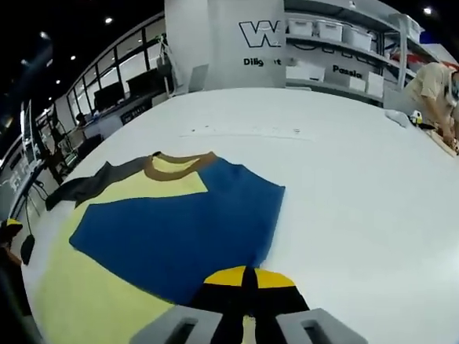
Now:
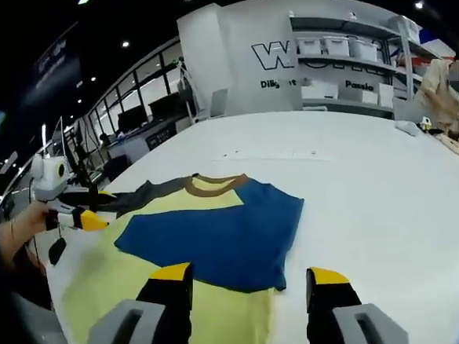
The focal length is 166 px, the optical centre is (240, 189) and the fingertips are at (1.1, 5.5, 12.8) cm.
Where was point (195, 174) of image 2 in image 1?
[157, 153]
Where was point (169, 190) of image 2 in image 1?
[127, 173]
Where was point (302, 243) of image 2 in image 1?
[281, 237]
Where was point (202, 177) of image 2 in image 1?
[164, 155]
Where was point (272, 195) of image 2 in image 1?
[244, 179]
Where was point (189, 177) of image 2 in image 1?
[149, 157]
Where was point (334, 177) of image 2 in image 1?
[320, 162]
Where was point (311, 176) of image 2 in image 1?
[293, 158]
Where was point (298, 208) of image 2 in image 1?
[278, 197]
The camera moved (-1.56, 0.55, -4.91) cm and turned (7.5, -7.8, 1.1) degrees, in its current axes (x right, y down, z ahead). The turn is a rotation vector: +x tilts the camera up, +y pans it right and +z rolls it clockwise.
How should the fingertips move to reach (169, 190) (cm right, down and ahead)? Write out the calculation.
In image 1: (127, 173)
Lens distortion: too large to triangulate
Depth by eye ~ 32.0 cm
Right of the camera ~ -14.9 cm
Down from the camera ~ 0.2 cm
Offset = (right, down, depth) - fingertips = (-14.9, 0.2, 32.0) - (1.1, 5.5, 12.8) = (-16.0, -5.3, 19.2) cm
Between the fingers? no
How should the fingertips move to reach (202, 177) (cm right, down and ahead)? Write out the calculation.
In image 1: (164, 155)
Lens distortion: too large to triangulate
Depth by eye ~ 34.0 cm
Right of the camera ~ -8.0 cm
Down from the camera ~ -2.6 cm
Offset = (right, down, depth) - fingertips = (-8.0, -2.6, 34.0) - (1.1, 5.5, 12.8) = (-9.1, -8.1, 21.2) cm
Between the fingers? no
